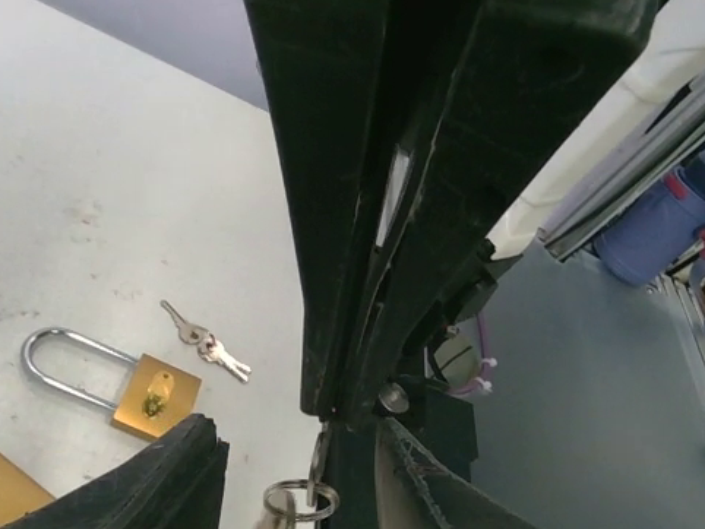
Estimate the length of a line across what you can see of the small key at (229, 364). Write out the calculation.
Actual size ~ 4.3 cm
Endpoints: (204, 344), (248, 379)
Size in pixels = sqrt((248 - 204)**2 + (379 - 344)**2) = 56 px
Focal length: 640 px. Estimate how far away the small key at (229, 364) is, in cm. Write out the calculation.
Depth = focal length * actual size / size in pixels = 640 * 4.3 / 56 = 49.1 cm
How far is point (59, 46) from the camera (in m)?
0.594
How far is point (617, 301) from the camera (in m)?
0.839
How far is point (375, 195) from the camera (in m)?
0.123
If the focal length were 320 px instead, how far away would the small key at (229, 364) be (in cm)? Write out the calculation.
Depth = focal length * actual size / size in pixels = 320 * 4.3 / 56 = 24.6 cm
